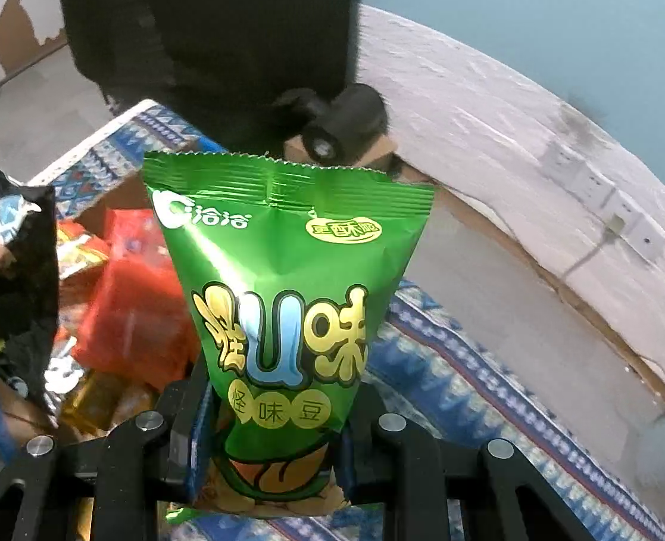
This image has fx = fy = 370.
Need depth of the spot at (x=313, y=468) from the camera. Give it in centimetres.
approximately 8.8 centimetres

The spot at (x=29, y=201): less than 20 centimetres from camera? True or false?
true

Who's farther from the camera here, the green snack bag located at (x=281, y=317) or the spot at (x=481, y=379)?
the spot at (x=481, y=379)

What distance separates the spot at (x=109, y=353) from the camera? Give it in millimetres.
approximately 220 millimetres

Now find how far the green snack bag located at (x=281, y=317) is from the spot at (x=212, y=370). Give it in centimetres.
approximately 2.4 centimetres

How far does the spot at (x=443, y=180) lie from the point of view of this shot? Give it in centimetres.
approximately 90.8 centimetres

